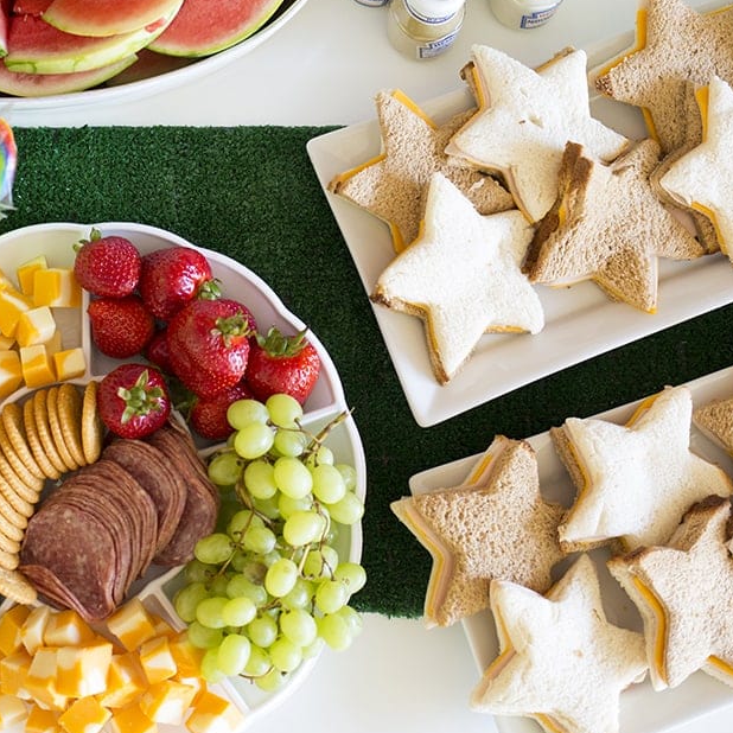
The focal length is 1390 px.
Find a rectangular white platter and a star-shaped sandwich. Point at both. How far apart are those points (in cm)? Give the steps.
Rectangular white platter: pixel (587, 301), depth ≈ 76.4 cm
Star-shaped sandwich: pixel (461, 278), depth ≈ 73.4 cm
Offset across the image ≈ 7.4 cm
Depth offset = 76.4 − 73.4 = 3.0 cm
Total distance = √(offset across the image² + depth offset²) = √(7.4² + 3.0²) = 8.0 cm
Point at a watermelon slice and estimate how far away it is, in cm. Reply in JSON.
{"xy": [37, 82], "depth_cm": 74.2}
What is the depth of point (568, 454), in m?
0.74
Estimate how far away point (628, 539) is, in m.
0.73
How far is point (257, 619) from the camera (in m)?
0.69
